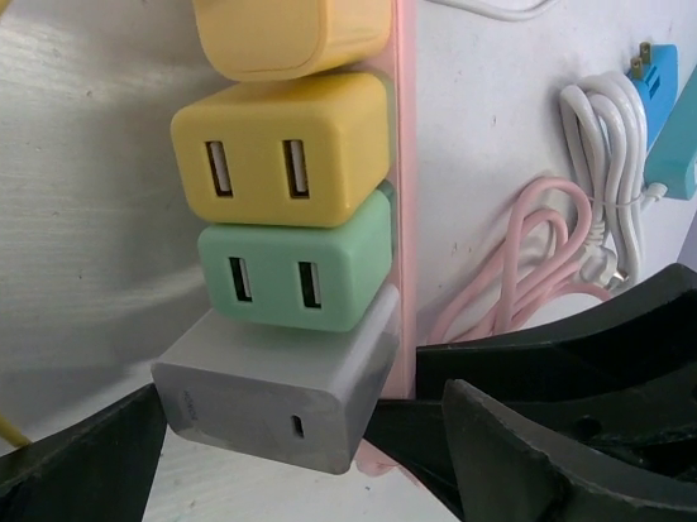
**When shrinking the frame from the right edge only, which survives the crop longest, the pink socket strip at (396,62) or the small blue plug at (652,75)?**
the pink socket strip

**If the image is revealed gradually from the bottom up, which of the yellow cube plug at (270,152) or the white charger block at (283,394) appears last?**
the yellow cube plug

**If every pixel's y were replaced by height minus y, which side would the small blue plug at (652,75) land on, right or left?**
right

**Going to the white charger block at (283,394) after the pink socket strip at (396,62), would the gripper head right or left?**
left

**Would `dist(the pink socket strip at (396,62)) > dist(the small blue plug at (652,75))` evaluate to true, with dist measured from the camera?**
no

